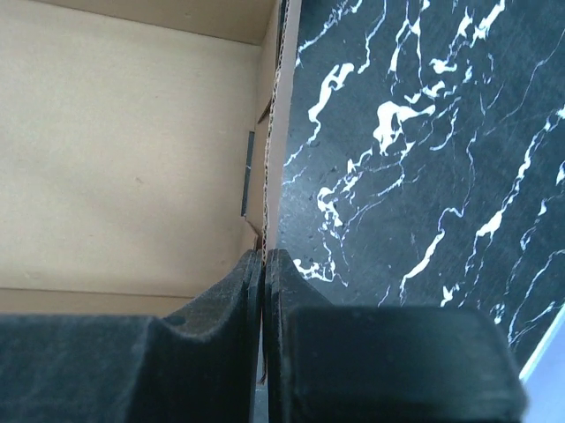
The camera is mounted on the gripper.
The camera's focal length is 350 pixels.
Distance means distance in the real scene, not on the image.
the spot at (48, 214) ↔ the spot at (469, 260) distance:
31.4 centimetres
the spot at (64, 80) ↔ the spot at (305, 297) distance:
21.4 centimetres
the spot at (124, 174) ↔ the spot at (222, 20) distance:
11.4 centimetres
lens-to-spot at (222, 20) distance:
21.0 centimetres
